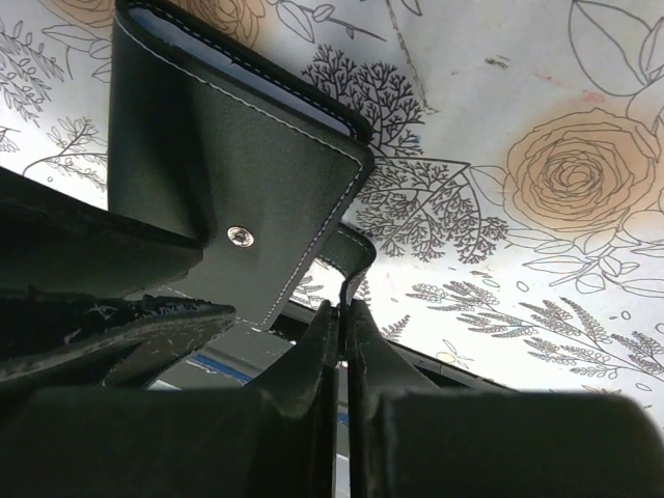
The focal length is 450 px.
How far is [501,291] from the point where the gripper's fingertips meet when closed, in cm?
5.6

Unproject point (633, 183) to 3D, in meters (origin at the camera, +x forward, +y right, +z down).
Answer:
(0.113, 0.078, -0.017)

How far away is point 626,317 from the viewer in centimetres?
14.6

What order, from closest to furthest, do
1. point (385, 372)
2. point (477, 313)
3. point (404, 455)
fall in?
point (404, 455) → point (385, 372) → point (477, 313)

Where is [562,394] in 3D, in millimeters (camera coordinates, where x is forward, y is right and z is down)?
(32, 17, 11)

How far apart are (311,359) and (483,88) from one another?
0.252 ft

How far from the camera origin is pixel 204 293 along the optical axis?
182mm

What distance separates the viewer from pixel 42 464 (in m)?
0.031

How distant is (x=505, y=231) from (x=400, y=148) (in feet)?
0.138

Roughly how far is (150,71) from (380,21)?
0.060 metres

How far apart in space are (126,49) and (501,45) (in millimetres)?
93

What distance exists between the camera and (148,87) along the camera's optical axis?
12.1 centimetres

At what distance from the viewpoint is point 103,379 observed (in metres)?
0.111

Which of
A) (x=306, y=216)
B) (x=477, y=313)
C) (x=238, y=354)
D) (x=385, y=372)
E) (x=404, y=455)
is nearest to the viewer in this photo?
(x=404, y=455)

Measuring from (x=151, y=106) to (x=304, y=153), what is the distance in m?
0.045

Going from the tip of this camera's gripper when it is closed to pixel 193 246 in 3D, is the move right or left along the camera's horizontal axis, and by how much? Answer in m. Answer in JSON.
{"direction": "left", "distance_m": 0.051}

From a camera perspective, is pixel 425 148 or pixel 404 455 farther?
pixel 425 148

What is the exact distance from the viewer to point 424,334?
0.619 feet

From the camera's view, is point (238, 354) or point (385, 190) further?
point (238, 354)

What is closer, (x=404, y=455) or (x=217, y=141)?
(x=404, y=455)

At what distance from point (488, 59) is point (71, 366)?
115 millimetres

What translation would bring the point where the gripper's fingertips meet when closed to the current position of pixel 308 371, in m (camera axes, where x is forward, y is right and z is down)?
(-0.063, -0.009, 0.004)

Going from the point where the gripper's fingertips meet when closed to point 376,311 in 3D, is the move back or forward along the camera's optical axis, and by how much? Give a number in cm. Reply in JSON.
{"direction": "forward", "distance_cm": 3.8}

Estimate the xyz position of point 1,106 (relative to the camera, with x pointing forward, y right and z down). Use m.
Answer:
(0.172, -0.124, -0.054)

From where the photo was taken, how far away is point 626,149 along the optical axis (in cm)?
10.8

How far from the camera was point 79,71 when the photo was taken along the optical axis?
0.483ft

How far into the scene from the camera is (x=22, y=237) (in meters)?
0.107
